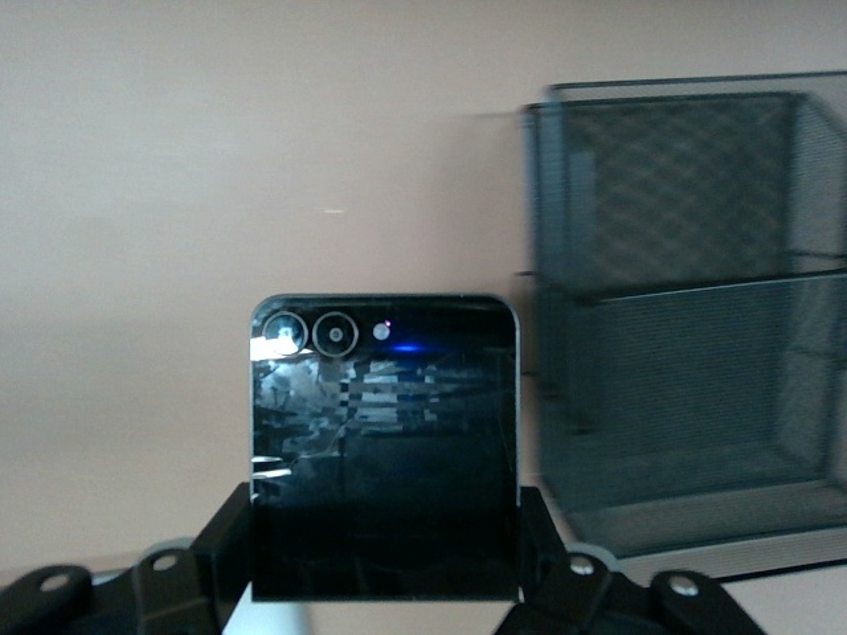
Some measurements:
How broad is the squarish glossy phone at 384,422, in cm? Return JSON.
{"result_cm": 7.4}

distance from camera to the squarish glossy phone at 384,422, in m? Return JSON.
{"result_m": 0.144}

